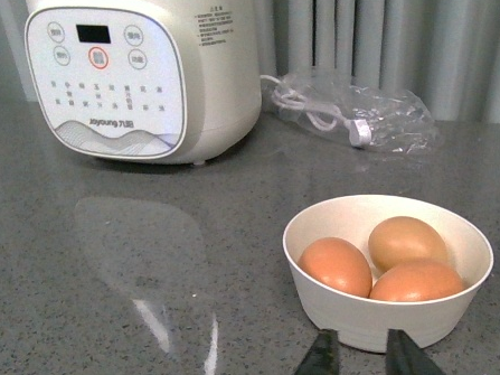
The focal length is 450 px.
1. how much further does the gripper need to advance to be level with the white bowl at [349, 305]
Close to 4 inches.
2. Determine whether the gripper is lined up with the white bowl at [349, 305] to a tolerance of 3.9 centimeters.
no
